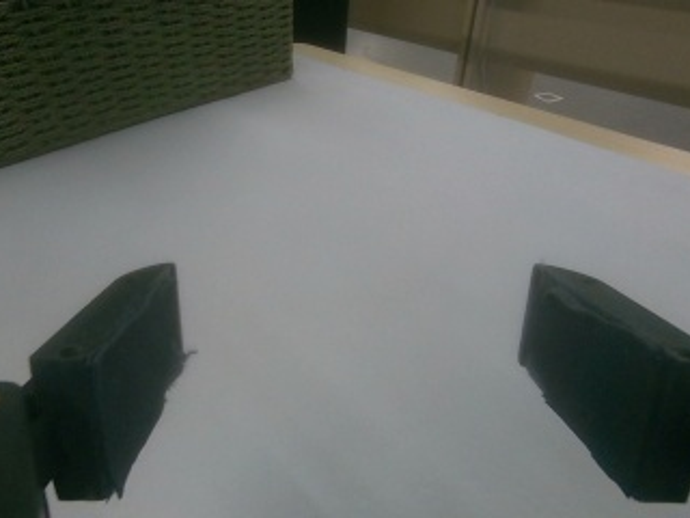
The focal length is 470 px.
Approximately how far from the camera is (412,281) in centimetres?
26.2

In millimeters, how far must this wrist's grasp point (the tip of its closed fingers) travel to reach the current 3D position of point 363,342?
119

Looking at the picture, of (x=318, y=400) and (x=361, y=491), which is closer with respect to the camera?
(x=361, y=491)

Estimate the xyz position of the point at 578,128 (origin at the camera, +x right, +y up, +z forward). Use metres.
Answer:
(0.229, 0.128, 0.477)

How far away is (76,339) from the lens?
0.219 feet

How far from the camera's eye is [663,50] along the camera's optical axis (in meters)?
1.373

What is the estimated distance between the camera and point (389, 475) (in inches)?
6.94

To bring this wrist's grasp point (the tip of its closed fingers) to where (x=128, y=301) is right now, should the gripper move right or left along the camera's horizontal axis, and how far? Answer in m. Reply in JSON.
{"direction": "left", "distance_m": 0.038}

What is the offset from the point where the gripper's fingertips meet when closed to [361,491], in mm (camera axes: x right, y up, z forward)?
(5, -78, 59)

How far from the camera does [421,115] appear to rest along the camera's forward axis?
443mm

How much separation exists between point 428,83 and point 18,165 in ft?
1.455

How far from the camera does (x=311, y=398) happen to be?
0.201 metres

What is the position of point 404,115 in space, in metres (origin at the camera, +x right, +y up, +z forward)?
(0.054, 0.134, 0.443)

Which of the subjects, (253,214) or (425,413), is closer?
(425,413)

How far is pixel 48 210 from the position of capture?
0.997 ft

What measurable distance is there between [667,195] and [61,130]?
0.461 meters

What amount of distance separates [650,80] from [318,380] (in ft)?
5.312

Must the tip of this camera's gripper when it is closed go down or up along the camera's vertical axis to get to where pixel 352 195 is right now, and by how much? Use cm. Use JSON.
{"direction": "up", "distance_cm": 5.1}

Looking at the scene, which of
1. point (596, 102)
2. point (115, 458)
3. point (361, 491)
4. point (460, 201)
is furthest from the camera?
point (596, 102)

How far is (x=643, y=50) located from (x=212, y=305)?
160.3 cm

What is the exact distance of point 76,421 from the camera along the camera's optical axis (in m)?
0.064

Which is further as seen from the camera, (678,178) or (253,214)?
(678,178)

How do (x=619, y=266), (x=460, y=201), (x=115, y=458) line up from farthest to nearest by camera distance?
(x=460, y=201)
(x=619, y=266)
(x=115, y=458)

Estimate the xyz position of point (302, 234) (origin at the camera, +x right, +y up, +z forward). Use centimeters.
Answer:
(-2.7, 1.6, 29.3)

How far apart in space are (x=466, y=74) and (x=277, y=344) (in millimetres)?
1781

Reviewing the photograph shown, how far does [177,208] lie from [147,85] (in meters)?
0.162

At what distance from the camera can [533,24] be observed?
1548 millimetres
